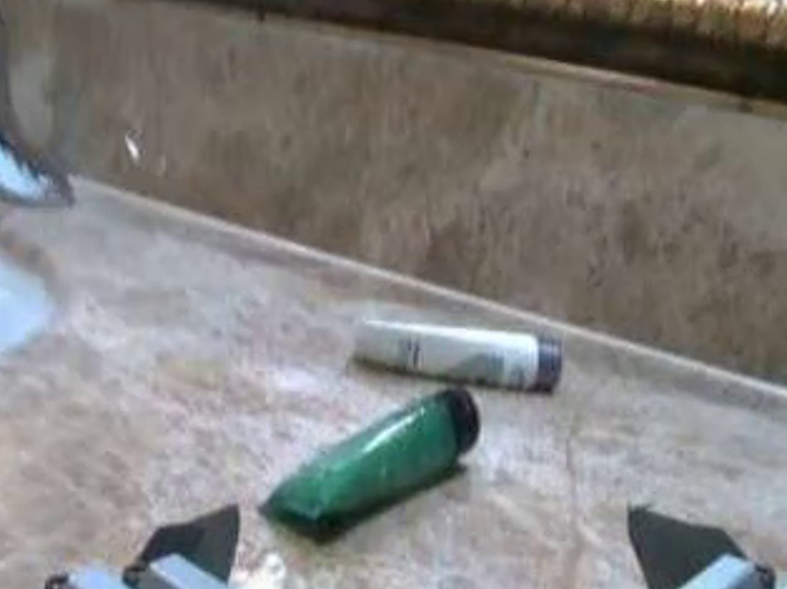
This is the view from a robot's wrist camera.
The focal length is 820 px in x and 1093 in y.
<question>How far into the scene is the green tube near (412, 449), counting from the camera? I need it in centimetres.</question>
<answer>34cm.</answer>
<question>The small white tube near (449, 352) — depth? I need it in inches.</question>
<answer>17in.</answer>
